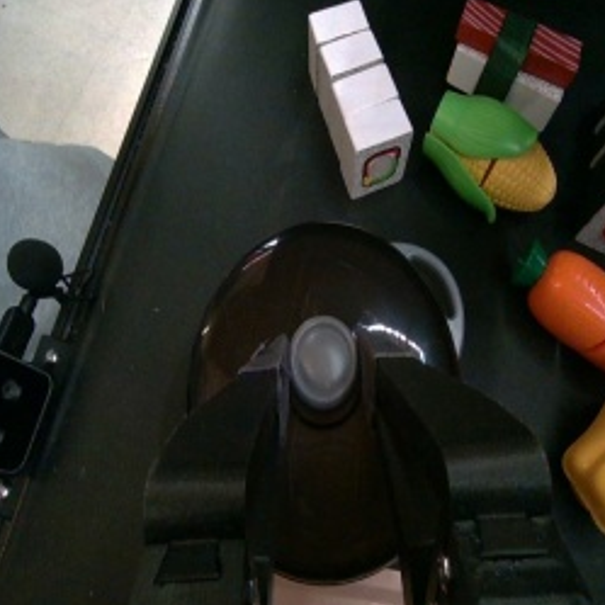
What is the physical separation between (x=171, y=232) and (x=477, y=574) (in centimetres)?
22.7

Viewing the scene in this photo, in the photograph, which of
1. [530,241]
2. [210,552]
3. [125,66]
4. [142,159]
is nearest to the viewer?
[210,552]

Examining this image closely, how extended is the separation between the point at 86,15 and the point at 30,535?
65.80 inches

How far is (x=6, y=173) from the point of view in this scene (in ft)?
1.315

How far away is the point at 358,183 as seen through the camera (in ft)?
0.770

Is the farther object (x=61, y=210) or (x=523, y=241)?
(x=61, y=210)

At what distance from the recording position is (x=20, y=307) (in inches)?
8.23

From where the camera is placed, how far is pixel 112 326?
23.0 cm

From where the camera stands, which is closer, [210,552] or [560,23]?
[210,552]

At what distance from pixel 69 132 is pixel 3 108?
0.265 meters

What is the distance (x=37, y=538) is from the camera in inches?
7.73

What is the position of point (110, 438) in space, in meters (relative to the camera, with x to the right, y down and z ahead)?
(-0.106, 0.056, 0.210)

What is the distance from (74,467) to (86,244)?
10.8cm

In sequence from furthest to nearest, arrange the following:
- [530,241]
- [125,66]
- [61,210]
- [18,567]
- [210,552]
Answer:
1. [125,66]
2. [61,210]
3. [530,241]
4. [18,567]
5. [210,552]

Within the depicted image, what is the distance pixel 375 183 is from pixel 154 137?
0.158 metres

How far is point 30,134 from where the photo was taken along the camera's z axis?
1.267 metres

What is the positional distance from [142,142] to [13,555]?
202mm

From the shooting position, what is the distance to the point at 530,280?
204 mm

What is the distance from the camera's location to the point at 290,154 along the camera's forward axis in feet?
0.852

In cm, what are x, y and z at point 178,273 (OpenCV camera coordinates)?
(-7.7, -1.4, 23.8)

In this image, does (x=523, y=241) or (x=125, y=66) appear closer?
(x=523, y=241)

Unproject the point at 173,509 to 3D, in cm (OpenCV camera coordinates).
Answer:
(-2.4, 2.9, 7.0)

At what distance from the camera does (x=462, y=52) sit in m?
0.246
